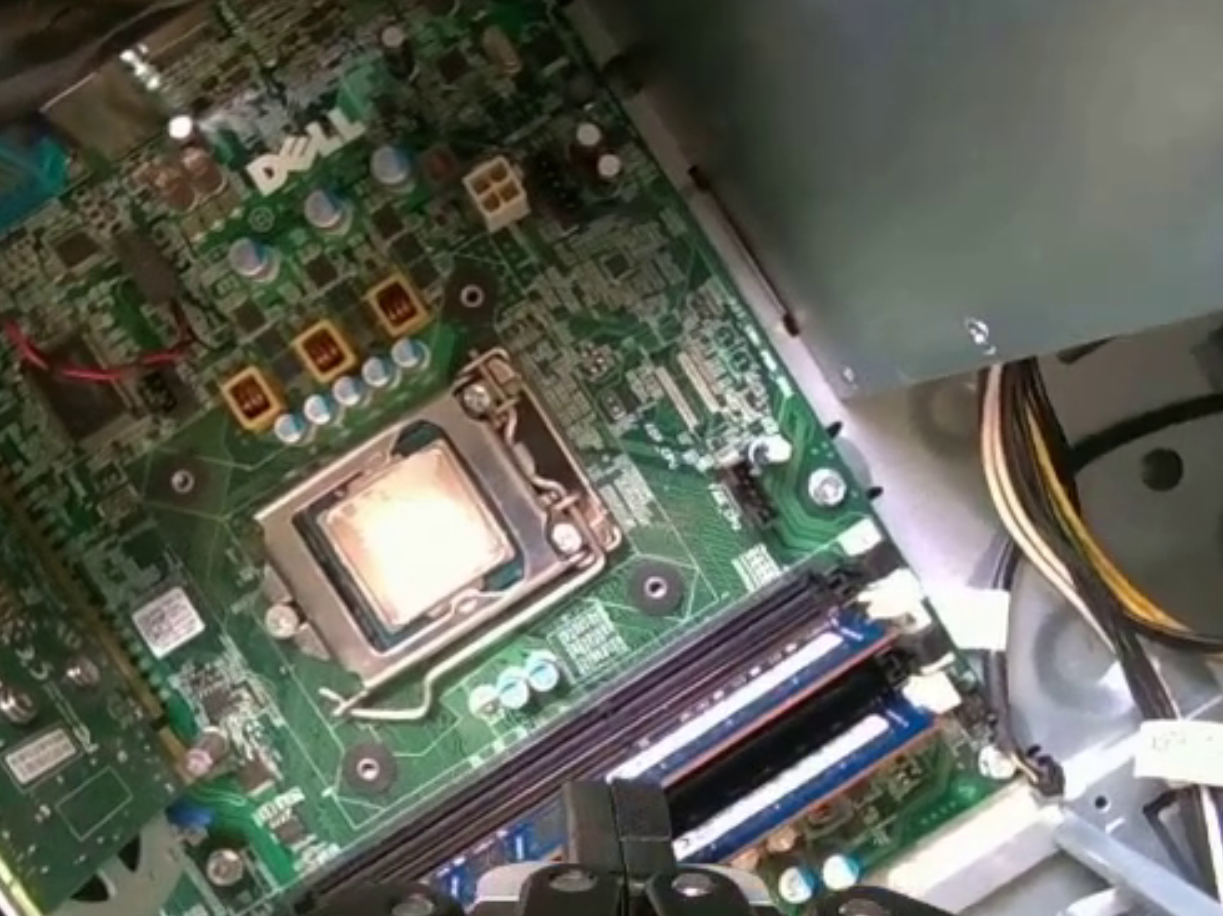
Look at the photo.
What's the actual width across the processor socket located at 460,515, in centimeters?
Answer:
The processor socket located at 460,515: about 4.7 cm.
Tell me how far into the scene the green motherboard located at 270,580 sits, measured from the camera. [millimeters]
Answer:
Approximately 214 mm.
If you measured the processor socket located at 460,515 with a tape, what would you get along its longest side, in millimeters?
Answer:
That's around 68 mm.
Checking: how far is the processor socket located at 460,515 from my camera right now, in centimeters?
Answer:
Estimated at 21.1 cm.
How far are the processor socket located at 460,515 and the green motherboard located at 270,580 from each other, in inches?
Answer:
1.7 in
